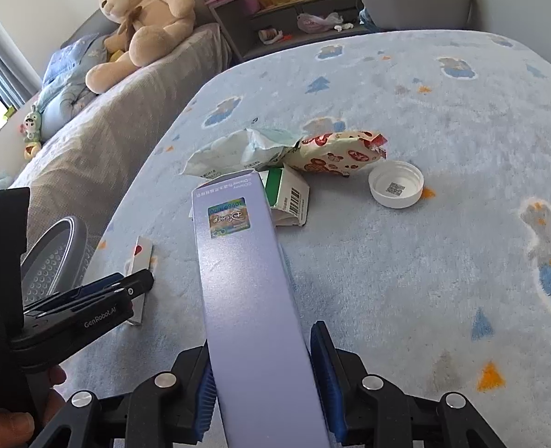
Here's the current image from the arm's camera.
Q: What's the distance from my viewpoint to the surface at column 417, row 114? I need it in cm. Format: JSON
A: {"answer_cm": 24.5}
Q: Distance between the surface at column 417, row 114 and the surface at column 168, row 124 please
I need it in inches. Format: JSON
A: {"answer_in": 37.7}
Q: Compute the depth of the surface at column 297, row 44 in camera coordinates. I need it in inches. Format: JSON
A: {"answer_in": 43.0}
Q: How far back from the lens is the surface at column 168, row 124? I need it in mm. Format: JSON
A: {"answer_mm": 987}
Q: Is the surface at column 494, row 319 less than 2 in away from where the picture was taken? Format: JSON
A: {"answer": false}
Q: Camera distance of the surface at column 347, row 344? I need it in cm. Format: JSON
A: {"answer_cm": 14.0}
